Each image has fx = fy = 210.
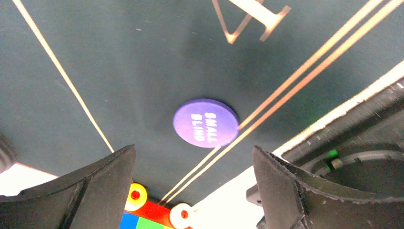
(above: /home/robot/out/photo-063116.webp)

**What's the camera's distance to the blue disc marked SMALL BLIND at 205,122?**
about 0.147 metres

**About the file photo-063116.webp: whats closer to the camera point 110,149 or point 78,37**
point 78,37

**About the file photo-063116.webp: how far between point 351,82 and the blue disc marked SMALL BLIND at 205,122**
about 0.092 metres

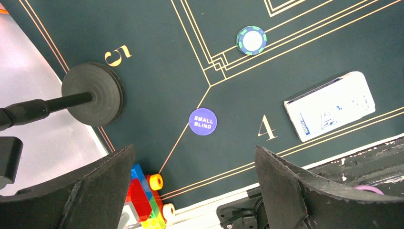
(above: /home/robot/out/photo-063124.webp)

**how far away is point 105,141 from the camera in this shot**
about 0.377 metres

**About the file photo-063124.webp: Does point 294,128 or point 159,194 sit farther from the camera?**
point 159,194

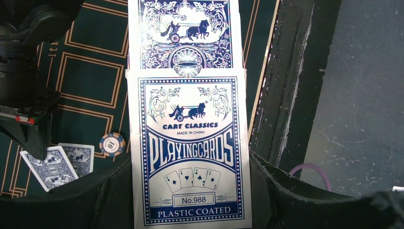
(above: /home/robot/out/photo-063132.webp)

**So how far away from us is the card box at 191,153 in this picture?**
about 0.108 metres

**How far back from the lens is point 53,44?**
about 0.354 metres

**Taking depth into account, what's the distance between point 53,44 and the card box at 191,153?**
about 0.385 metres

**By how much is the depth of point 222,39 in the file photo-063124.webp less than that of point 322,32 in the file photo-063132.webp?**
0.070 metres

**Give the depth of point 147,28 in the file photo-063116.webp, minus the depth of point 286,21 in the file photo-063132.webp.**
-0.271 metres

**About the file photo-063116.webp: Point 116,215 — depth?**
about 0.113 metres

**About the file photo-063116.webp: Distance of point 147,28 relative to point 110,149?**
about 0.129 metres

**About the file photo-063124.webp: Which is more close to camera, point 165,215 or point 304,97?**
point 304,97

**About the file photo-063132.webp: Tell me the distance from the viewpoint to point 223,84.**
about 0.112 metres

